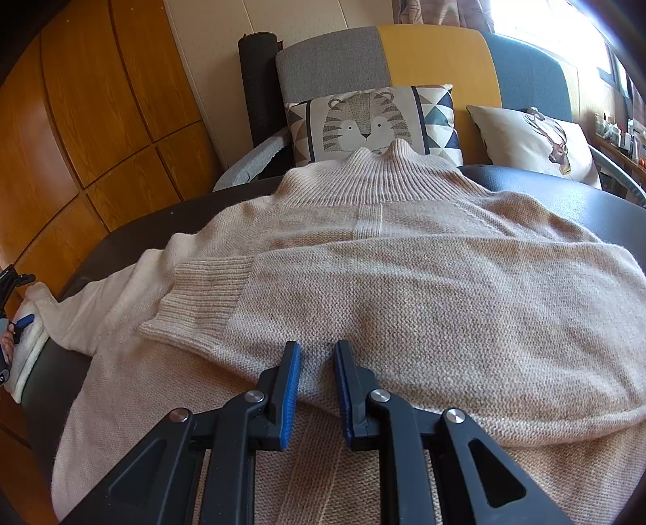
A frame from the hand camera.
Between pixel 342,153 and pixel 277,485, the one closer to the camera is pixel 277,485.
Between pixel 173,185 and pixel 277,263, the one lying at greater depth is pixel 173,185.
The range from the camera to pixel 187,247 is 24.9 centimeters.
The camera is separated from pixel 129,216 by 67.4 centimeters.
Pixel 321,351 lies at roughly 12.0 centimeters from the camera.
